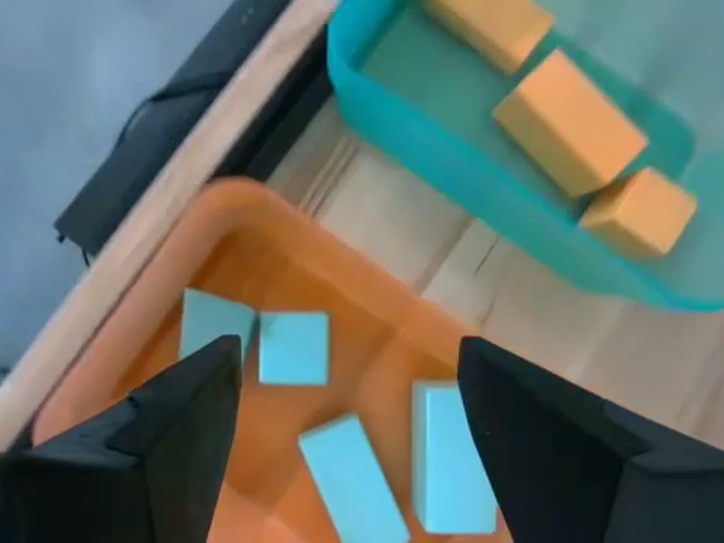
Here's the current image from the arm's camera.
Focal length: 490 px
Q: If we want the tan block seen at (637, 216) and the teal block seen at (456, 506) less likely to touch, which way should the teal block seen at (456, 506) be nudged sideways in the picture, left or right?
A: left
Q: Would a left-to-right scan of this photo reach the teal block seen at (456, 506) before the tan block seen at (637, 216)?
A: yes
Q: Which way, right or left, should the robot turn its wrist to bring the orange tray seen at (245, 251) to the middle of the picture?
A: left
